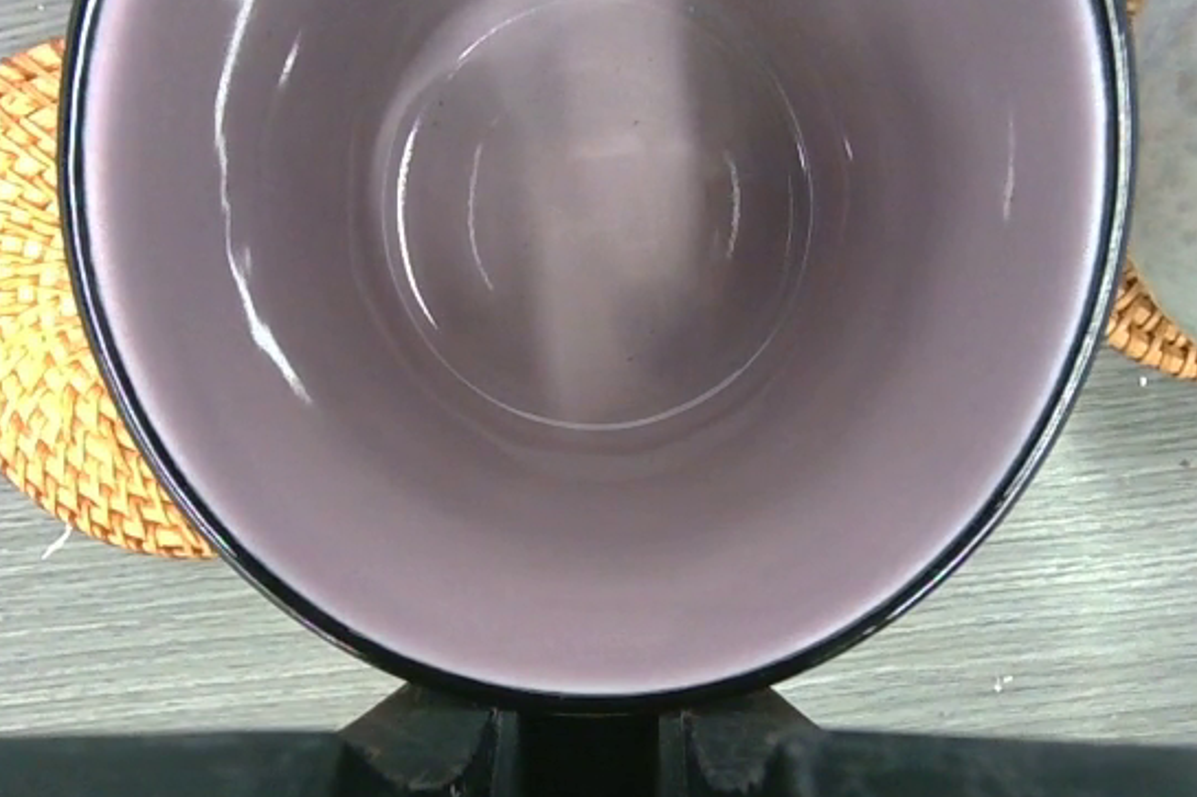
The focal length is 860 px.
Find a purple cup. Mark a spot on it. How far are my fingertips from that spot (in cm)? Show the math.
Where the fingertips would meet: at (587, 593), depth ≈ 14.9 cm
Purple cup: at (596, 328), depth ≈ 15.1 cm
Forward = object depth - fingertip depth = 15.1 - 14.9 = 0.2 cm
Right of the fingertips ≈ 0.2 cm
Down from the fingertips ≈ -4.6 cm
Straight-line distance = √(forward² + right² + down²) = √(0.2² + 0.2² + (-4.6)²) = 4.6 cm
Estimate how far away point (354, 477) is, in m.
0.10
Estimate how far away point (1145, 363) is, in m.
0.17
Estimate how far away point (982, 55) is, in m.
0.08
